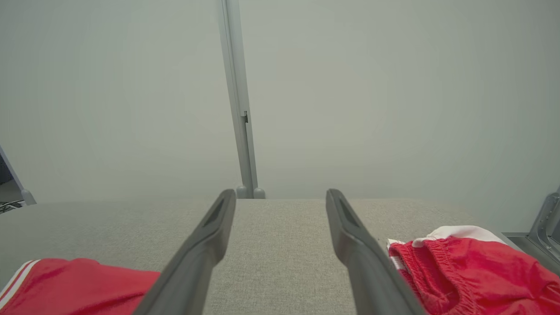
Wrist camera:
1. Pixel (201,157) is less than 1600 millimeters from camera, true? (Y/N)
Y
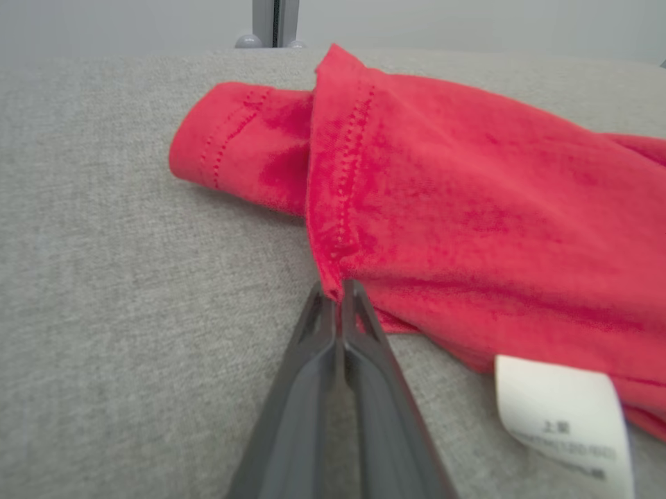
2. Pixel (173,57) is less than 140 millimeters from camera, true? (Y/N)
N
